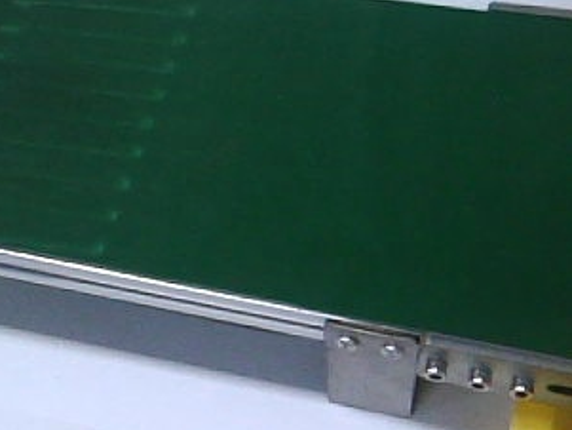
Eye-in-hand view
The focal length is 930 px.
The photo places point (44,354) at a depth of 15 inches.
The photo places point (166,373) at a depth of 15 inches.
The photo places point (57,113) at a depth of 15 inches.
The photo places point (293,339) at a depth of 15 inches.
The photo places point (228,196) at a depth of 14 inches.
The photo places point (365,179) at a depth of 14 inches.
Point (247,4) sits 16 inches from the camera.
As the crow flies, point (247,4) to point (365,179) is 4 inches.
